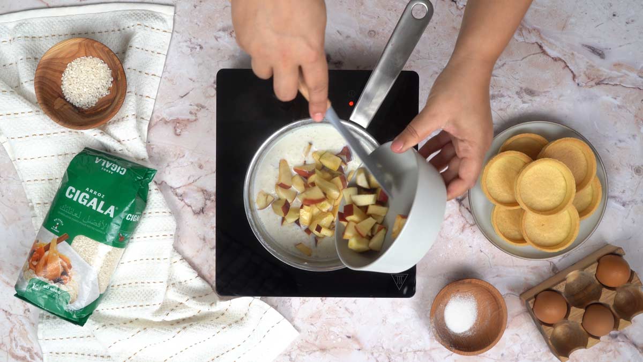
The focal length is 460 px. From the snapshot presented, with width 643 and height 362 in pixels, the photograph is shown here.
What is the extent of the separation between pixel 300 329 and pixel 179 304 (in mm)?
300

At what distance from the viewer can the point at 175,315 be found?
1.10 meters

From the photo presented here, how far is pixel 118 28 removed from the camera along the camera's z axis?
1.11 metres

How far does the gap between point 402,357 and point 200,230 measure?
23.1 inches

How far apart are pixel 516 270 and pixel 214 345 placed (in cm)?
75

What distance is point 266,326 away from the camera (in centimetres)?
111

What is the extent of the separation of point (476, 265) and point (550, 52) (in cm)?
54

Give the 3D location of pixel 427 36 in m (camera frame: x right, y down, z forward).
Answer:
(0.25, -0.35, 1.10)

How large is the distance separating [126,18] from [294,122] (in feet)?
1.70

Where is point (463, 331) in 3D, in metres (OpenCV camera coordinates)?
(0.33, 0.35, 1.06)

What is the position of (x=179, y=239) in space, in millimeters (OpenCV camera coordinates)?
(-346, 142, 1123)

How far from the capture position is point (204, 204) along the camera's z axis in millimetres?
1119

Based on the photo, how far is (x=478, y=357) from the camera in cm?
113

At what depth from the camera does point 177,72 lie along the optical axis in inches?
44.2

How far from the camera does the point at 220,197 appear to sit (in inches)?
40.5

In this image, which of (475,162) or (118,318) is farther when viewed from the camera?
(118,318)

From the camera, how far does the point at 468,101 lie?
2.67 ft

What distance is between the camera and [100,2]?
1122mm

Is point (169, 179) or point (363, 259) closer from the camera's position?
point (363, 259)

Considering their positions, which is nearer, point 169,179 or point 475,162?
point 475,162

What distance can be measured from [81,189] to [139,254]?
198mm
